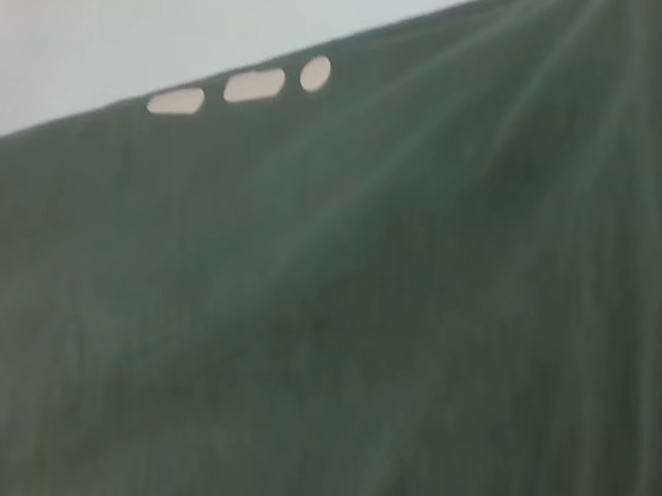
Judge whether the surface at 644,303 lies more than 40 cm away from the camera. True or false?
false
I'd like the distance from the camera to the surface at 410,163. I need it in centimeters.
27.5 cm
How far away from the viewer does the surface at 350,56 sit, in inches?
13.0 in
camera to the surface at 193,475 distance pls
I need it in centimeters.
27.8 cm
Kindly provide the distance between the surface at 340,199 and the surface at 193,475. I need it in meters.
0.096 m
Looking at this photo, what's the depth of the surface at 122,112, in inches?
15.4 in
